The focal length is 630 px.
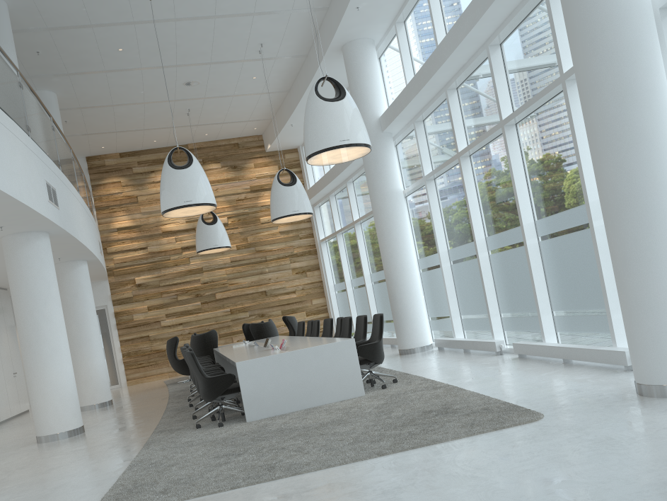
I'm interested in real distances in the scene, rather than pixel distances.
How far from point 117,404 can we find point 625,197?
436 inches

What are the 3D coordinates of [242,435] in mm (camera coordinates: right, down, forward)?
(-966, 1971, 6585)

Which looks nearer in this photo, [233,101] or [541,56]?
[541,56]

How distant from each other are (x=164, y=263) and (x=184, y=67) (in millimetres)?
6665

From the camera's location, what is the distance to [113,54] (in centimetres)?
1238

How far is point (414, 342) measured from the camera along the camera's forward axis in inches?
468

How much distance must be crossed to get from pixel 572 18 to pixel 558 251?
335 cm

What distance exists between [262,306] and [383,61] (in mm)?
8505

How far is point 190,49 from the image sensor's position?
12764mm

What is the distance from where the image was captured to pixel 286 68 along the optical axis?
14.6 metres

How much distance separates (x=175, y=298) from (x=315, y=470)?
14474 mm

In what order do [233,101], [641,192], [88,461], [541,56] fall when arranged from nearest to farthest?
[641,192], [88,461], [541,56], [233,101]

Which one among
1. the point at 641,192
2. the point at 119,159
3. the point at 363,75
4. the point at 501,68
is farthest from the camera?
the point at 119,159

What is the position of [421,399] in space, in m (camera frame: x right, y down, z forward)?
(0.95, 1.62, 6.72)

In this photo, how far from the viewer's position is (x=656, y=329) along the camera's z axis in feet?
16.0

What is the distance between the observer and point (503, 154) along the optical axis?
892 cm

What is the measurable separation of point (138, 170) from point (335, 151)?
476 inches

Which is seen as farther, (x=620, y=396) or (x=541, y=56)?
(x=541, y=56)

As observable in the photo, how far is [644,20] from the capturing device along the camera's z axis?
5.01 metres

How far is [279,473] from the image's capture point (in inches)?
185

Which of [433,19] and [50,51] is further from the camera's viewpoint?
[50,51]

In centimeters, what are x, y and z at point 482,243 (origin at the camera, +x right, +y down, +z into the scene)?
(234, -11, 990)

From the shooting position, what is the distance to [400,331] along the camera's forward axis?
1202 centimetres
